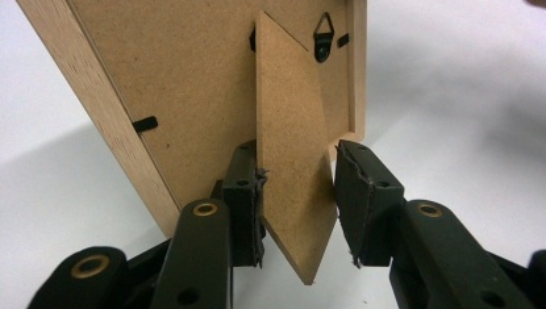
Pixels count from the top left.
Question: i need the depth for the spot at (41, 130)
Tell me briefly.
Answer: 169 mm from the camera.

Question: Between the spot at (190, 212) and the spot at (420, 96), how far is it? Answer in a sentence.
Answer: I'd say 203 mm.

Question: what's the real distance the spot at (41, 130) to the spot at (330, 67)
Tell me briefly.
Answer: Around 172 mm.

